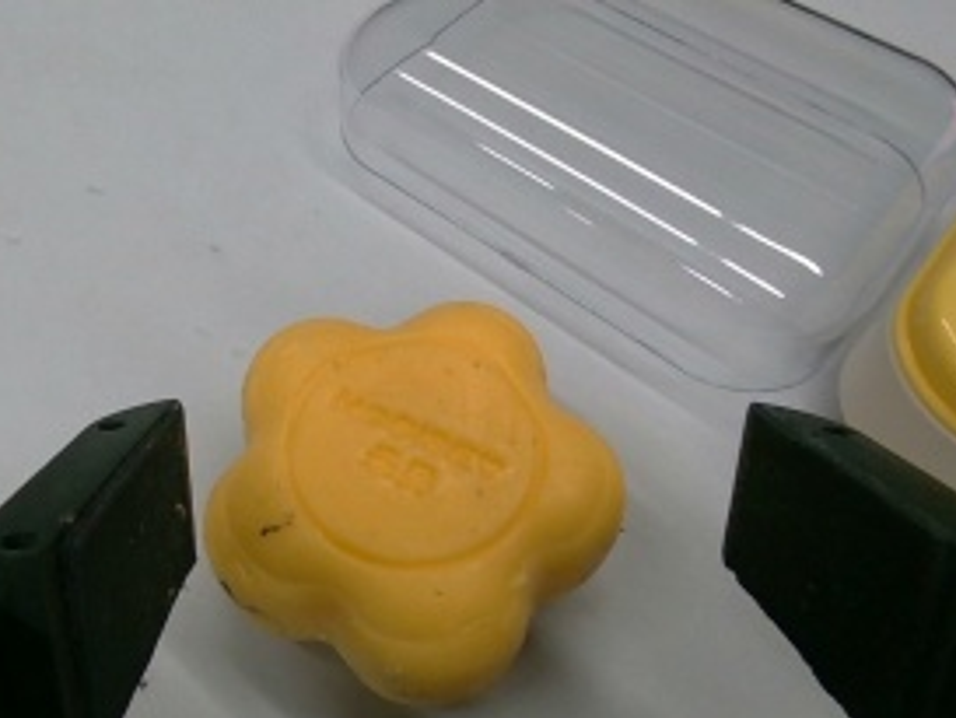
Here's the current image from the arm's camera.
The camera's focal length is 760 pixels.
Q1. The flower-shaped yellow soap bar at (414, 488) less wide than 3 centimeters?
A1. No

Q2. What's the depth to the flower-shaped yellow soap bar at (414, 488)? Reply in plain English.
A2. I'd say 10.9 centimeters.

